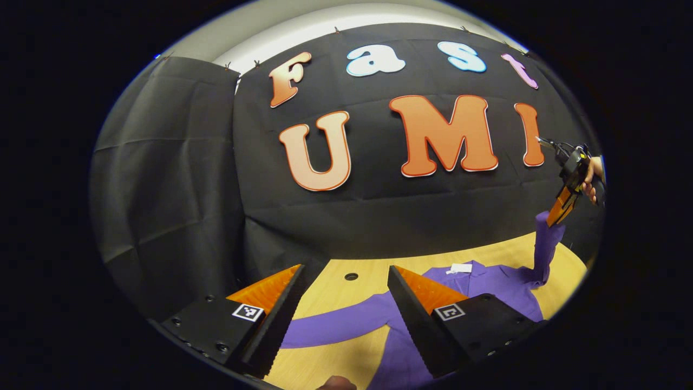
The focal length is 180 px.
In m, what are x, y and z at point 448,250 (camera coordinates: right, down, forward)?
(0.466, 0.270, 0.652)

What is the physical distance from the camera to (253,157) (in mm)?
869

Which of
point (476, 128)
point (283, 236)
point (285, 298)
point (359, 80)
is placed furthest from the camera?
point (283, 236)

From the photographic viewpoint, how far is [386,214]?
0.689 m

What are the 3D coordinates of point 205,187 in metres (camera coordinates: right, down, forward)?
(-0.735, -0.064, 0.689)

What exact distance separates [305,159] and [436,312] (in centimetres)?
77.8

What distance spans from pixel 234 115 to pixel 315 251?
1.127 metres

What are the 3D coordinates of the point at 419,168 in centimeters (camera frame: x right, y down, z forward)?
(27.0, -12.3, 58.5)

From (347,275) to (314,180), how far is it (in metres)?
0.501

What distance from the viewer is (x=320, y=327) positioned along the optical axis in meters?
0.375

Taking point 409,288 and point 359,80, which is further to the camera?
point 359,80

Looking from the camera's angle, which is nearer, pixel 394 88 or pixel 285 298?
pixel 285 298

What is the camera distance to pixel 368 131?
625 millimetres

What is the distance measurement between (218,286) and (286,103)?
1.154m

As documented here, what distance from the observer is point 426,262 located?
659mm

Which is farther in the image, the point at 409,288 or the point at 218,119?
the point at 218,119

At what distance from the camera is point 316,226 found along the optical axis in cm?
82.4

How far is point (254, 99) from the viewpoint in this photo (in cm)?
80.8

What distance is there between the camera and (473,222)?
1.846 feet

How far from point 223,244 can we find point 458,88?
1.402 m

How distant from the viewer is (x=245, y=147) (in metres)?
0.878

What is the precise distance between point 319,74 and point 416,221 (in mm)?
903

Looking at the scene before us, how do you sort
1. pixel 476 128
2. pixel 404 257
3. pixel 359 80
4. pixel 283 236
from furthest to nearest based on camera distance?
1. pixel 283 236
2. pixel 404 257
3. pixel 359 80
4. pixel 476 128
